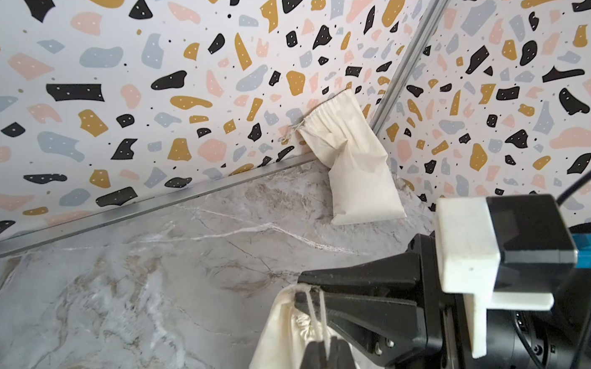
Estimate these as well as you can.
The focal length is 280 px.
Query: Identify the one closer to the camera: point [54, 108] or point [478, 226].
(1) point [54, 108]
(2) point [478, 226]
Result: 2
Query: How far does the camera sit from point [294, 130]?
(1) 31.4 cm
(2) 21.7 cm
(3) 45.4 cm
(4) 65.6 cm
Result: 4
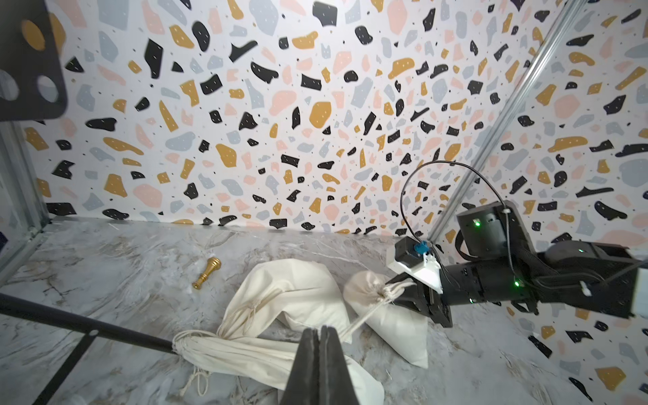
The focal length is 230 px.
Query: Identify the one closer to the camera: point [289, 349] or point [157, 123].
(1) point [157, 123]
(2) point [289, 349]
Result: 2
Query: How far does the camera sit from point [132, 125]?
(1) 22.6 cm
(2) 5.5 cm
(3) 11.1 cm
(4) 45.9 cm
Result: 4
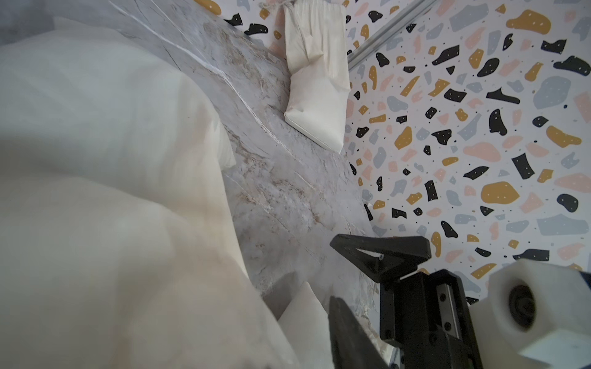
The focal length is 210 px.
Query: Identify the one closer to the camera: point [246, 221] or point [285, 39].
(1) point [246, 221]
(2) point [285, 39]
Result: 1
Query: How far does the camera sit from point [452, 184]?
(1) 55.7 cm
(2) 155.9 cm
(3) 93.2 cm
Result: 1
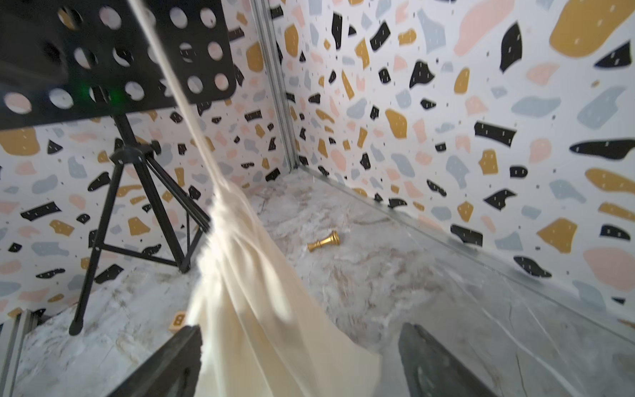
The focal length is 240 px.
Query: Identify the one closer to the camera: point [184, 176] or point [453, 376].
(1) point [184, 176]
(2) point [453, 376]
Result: 2
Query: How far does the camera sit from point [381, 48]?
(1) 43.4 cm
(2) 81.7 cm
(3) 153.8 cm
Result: 1
